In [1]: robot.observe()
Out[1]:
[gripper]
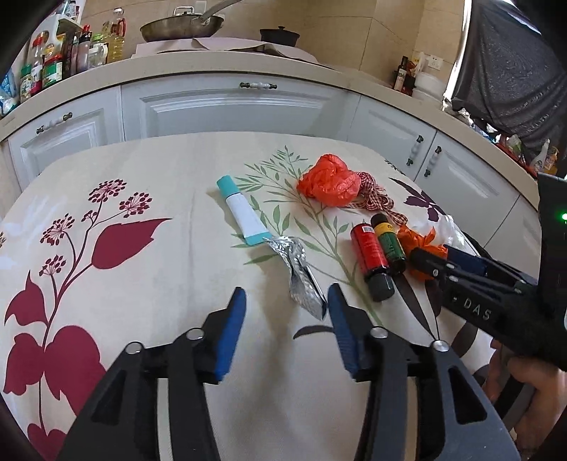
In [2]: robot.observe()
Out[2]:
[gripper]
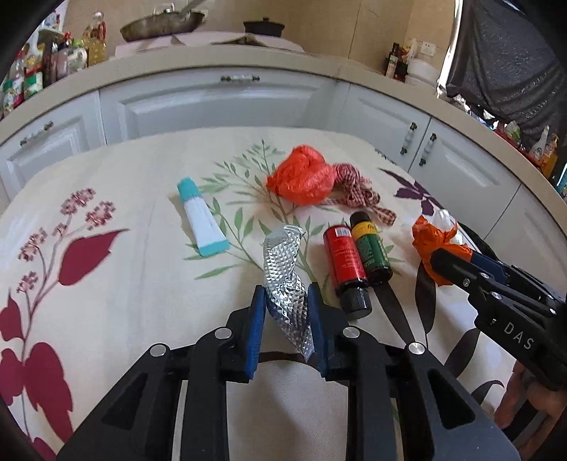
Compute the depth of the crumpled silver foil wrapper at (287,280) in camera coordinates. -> Around 12.2 centimetres
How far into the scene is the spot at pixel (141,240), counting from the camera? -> Around 15.1 centimetres
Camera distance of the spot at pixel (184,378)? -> Around 6.4 centimetres
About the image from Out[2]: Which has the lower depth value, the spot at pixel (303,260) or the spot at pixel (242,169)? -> The spot at pixel (303,260)
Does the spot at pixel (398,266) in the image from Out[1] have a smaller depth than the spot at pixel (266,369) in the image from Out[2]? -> No
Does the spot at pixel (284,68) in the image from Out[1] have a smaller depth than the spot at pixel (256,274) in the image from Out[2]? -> No
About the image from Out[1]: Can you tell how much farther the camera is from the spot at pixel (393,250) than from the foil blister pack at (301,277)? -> Around 3.1 centimetres
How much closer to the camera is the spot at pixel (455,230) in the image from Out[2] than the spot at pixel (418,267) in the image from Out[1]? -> 2.9 centimetres
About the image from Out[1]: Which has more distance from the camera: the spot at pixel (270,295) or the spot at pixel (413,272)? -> The spot at pixel (413,272)
